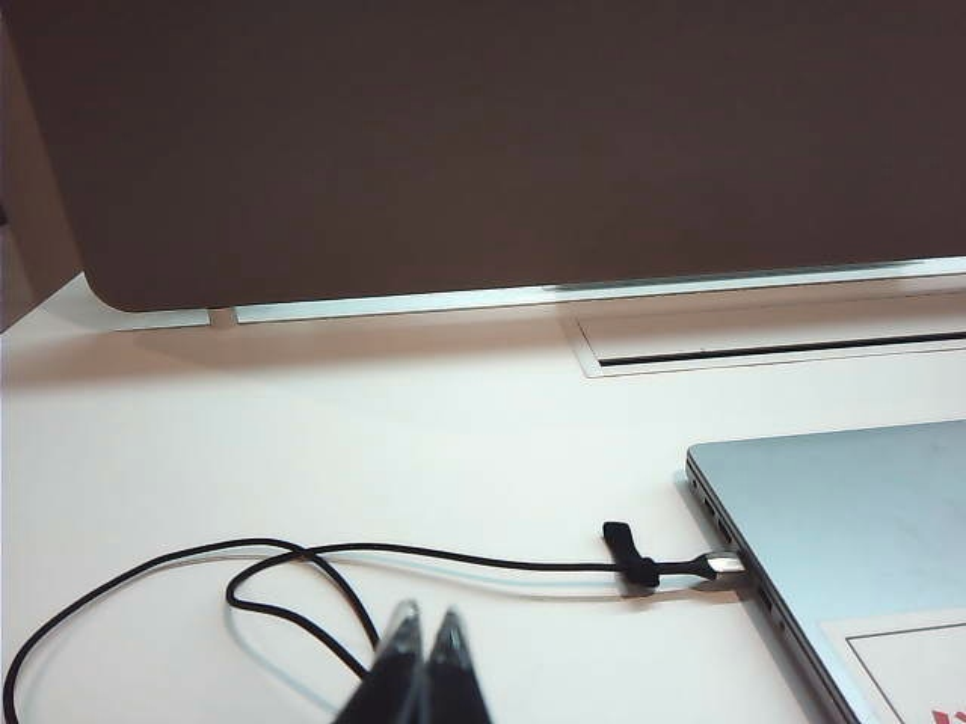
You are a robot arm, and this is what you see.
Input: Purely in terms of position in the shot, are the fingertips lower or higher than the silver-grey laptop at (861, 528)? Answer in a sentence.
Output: In the shot, the fingertips appear lower than the silver-grey laptop at (861, 528).
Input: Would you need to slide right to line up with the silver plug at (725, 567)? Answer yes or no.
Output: Yes
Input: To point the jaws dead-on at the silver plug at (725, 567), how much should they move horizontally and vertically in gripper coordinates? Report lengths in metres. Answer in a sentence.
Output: To center the silver plug at (725, 567) on the tool axis, the gripper moves 0.112 metres to the right and 0.153 metres down.
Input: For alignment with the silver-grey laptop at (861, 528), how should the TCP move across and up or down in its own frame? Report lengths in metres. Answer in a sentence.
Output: The in-plane displacement from the gripper axis to the silver-grey laptop at (861, 528) amounts to 0.178 metres to the right and 0.144 metres down.
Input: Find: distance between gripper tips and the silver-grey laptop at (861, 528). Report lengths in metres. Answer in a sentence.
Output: The silver-grey laptop at (861, 528) lies roughly 0.292 metres from the fingertips.
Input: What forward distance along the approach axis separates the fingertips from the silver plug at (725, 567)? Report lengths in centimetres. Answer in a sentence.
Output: Ignoring sideways offset, the silver plug at (725, 567) is ahead of the fingertips along the approach axis by 16.5 centimetres.
